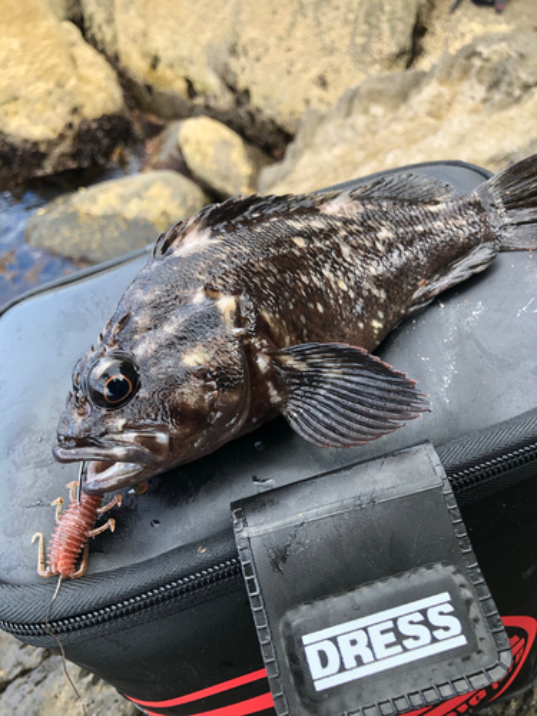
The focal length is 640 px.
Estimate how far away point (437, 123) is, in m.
0.721
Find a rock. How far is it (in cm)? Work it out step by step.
Pixel: (115, 215)
Opposite edges: (27, 239), (202, 192)
Apparent span = √((202 − 27)² + (239 − 192)²) = 181 px
Physical span ≈ 30.0 cm
Depth = focal length × physical span / apparent span = 640 × 30.0 / 181 = 106.1 cm
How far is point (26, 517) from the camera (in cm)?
34.0
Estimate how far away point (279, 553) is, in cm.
29.1
